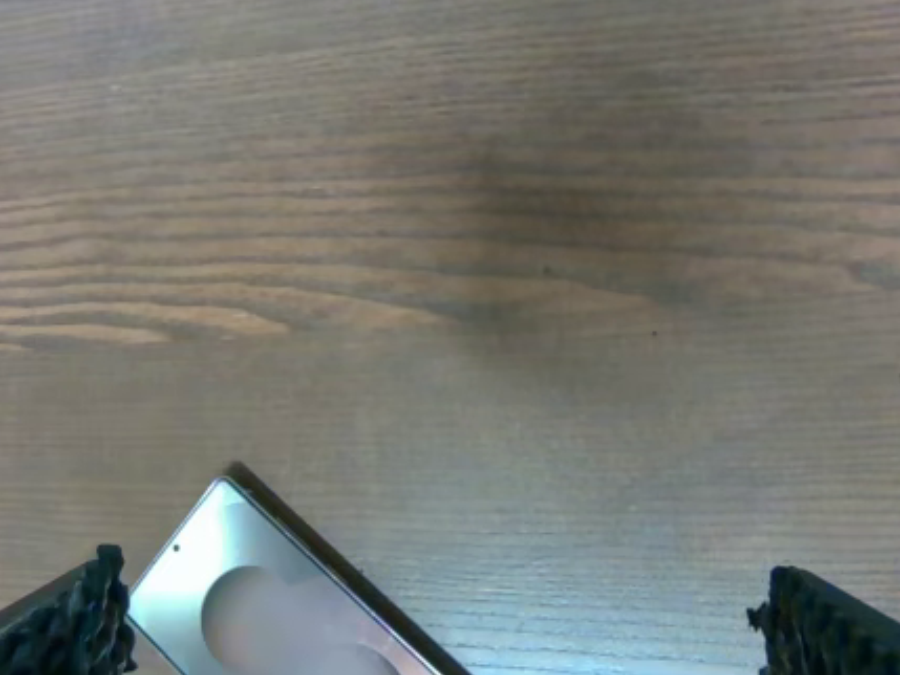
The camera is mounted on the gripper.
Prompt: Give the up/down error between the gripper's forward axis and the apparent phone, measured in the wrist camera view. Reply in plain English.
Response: Should be 15.5 cm down.

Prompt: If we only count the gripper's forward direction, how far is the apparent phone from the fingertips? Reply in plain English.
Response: Roughly 13.1 cm.

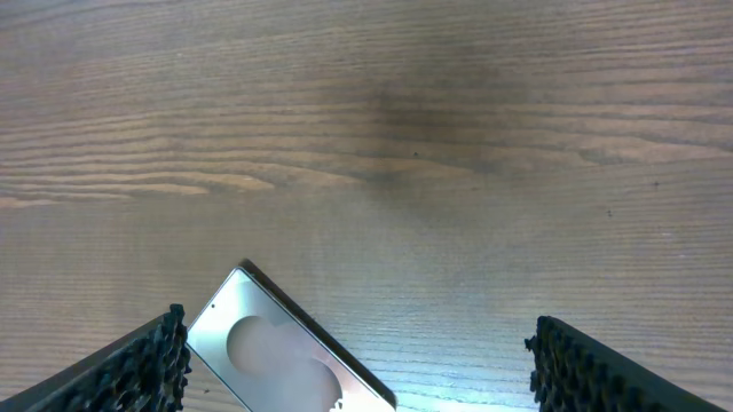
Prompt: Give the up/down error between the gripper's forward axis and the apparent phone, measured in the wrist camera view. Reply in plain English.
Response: Should be 15.5 cm down.

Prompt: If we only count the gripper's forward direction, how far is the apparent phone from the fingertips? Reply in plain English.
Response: Roughly 13.1 cm.

